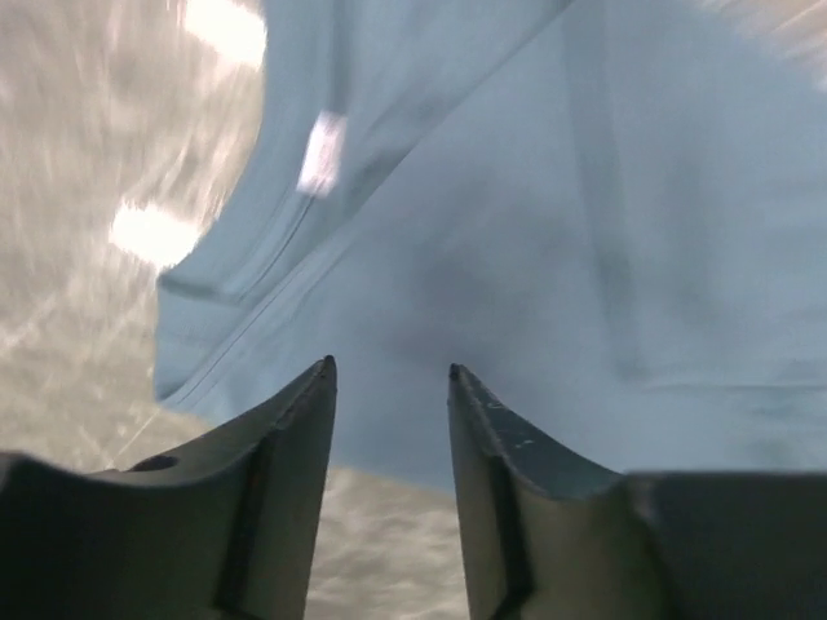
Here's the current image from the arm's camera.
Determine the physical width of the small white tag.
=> 1.3 cm.
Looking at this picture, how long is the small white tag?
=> 3.3 cm.
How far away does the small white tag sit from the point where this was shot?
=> 20.6 cm.
